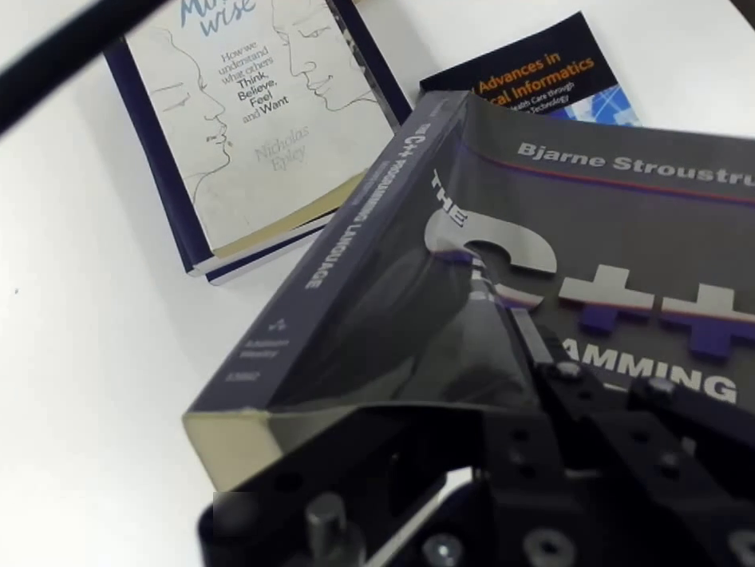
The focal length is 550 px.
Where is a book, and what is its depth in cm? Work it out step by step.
Position in the image: (264, 98)
Endpoints: (149, 162), (378, 52)
Size in pixels = √((378 - 149)² + (162 - 52)²) = 254 px
Actual size ≈ 19.7 cm
Distance = focal length · actual size / size in pixels = 550 · 19.7 / 254 = 42.7 cm
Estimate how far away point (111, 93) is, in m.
0.502
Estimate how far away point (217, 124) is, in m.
0.405
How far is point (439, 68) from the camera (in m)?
0.489
